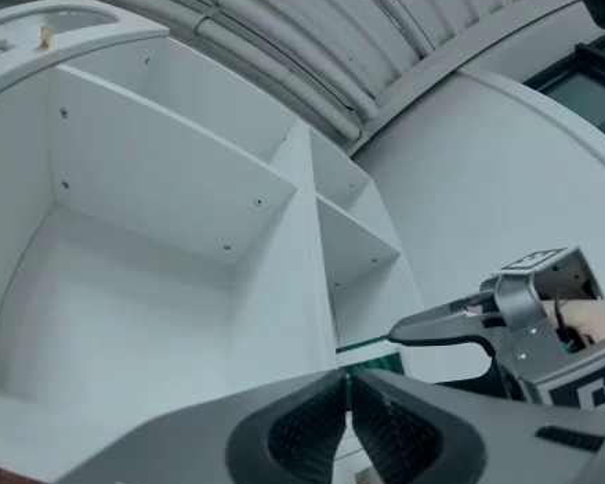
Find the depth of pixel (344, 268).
About 46.4 centimetres.
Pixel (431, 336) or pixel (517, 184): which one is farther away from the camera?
Pixel (517, 184).
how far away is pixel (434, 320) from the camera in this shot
About 13.8 centimetres.
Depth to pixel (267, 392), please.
About 7.5 centimetres.
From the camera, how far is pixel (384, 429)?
About 6.3 centimetres.
